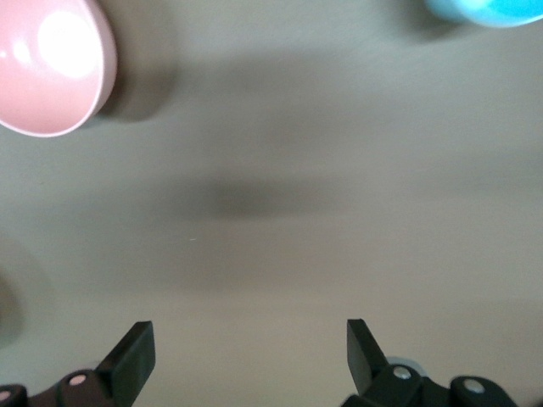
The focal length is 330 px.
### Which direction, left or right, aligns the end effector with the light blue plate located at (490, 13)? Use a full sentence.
Compared with the jaws, the light blue plate located at (490, 13) is off to the right.

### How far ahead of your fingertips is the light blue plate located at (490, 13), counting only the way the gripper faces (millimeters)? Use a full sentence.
The light blue plate located at (490, 13) lies ahead of the gripper tips, along the gripper axis, by 79 mm.

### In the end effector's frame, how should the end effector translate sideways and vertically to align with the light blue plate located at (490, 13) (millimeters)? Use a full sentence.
The sideways and vertical offset from the gripper's axis to the light blue plate located at (490, 13) is 160 mm to the right and 183 mm up.

